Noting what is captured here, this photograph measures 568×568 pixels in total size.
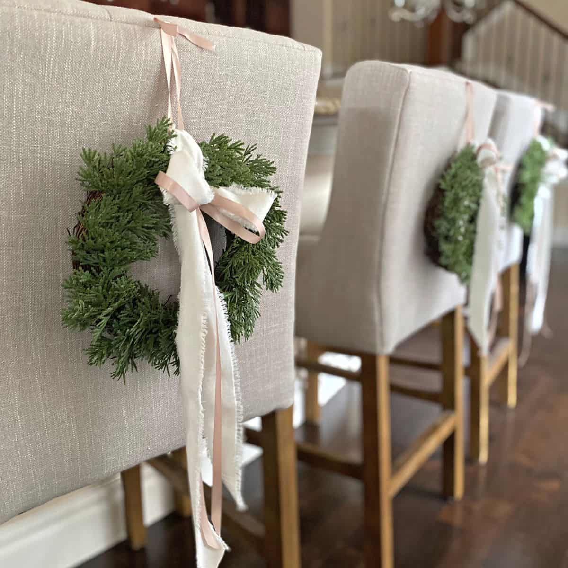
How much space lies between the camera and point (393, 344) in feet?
3.46

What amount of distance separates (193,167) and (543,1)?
5.74 metres

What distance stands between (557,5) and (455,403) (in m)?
5.02

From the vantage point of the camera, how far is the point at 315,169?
65.0 inches

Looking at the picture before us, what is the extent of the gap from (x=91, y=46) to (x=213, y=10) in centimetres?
335

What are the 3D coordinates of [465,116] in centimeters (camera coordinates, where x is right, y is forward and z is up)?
(32, 108, 30)

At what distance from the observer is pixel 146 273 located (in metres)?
0.60

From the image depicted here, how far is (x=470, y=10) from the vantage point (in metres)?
4.88

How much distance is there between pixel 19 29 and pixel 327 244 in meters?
0.66

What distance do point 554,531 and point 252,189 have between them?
3.70ft

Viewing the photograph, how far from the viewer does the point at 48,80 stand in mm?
500

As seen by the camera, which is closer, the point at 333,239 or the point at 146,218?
the point at 146,218

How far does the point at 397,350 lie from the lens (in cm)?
242

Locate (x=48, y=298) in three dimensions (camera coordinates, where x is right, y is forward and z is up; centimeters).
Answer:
(-21, 55, -1)

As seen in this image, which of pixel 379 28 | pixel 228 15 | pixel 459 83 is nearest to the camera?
pixel 459 83

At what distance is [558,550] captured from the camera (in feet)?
4.05

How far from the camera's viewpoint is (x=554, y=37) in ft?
16.1

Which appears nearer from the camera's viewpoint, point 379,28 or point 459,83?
point 459,83

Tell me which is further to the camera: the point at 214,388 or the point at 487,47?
the point at 487,47

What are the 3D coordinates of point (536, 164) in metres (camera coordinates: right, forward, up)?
(0.64, 1.53, 0.30)

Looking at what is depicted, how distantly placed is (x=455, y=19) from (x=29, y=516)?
15.6 ft

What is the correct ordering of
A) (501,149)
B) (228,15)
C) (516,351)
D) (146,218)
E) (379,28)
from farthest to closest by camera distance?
1. (379,28)
2. (228,15)
3. (516,351)
4. (501,149)
5. (146,218)

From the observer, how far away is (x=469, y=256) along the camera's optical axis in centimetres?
111
